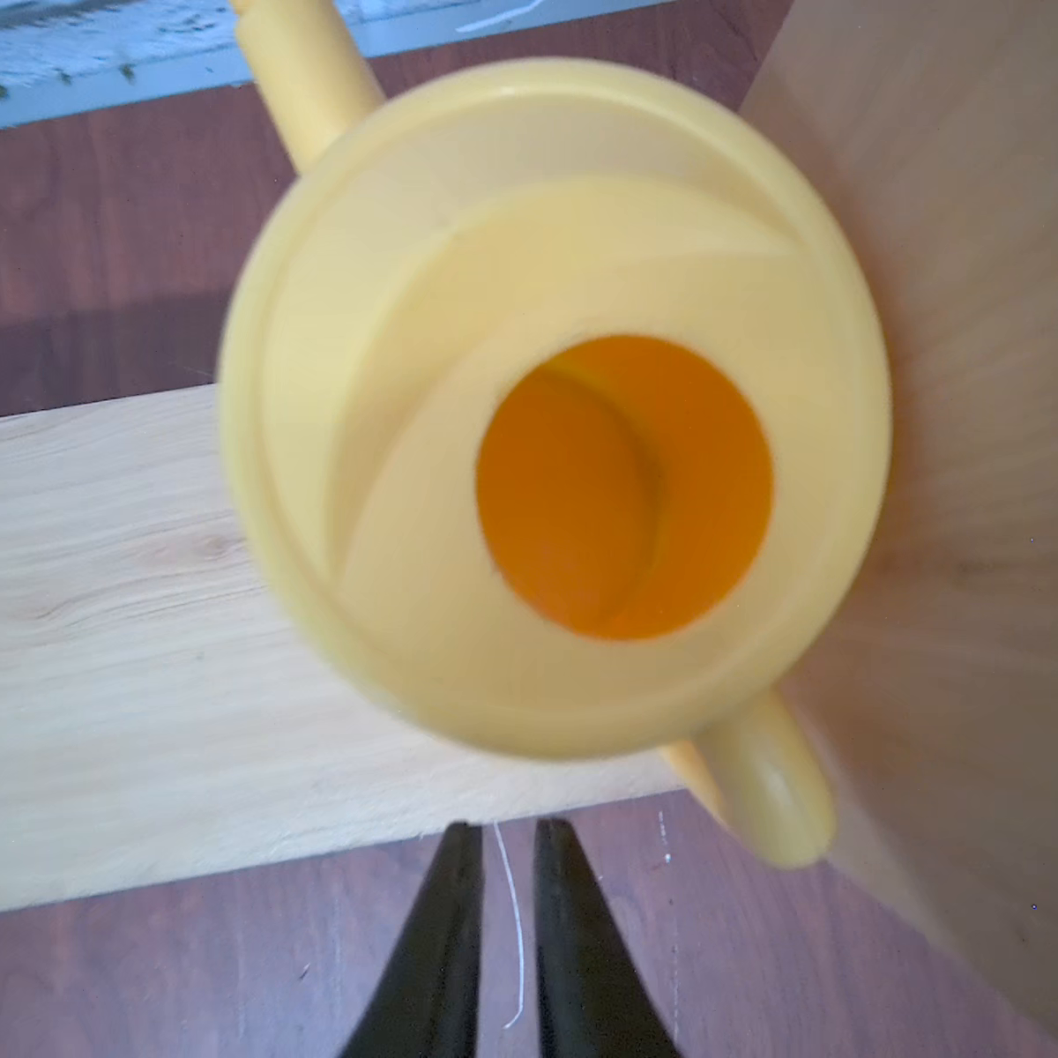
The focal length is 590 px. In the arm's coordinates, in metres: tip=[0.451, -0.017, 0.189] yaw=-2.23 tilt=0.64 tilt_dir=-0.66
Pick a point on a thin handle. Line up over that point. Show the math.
Thin handle: at (310, 71)
Going straight down, the gripper lands at: (515, 742)
Offset right in the picture ≈ -0.034 m
Offset up in the picture ≈ 0.118 m
Picture right, in the arm's axes = (cos(yaw), sin(yaw)) = (cos(-2.23), sin(-2.23)) = (-0.612, -0.790)
Picture up, in the arm's axes = (-sin(yaw), cos(yaw)) = (0.790, -0.612)
Move = offset right * picture right + offset up * picture up = -0.034 * (-0.612, -0.790) + 0.118 * (0.790, -0.612) = (0.114, -0.045) m
Target = tip + move = (0.451, -0.017) + (0.114, -0.045) = (0.565, -0.062) m
Distance to move = sqrt(0.114^2 + (-0.045)^2) = 0.123 m
Lined up before the move (within 0.02 m)? 0.123 >= 0.02, so no
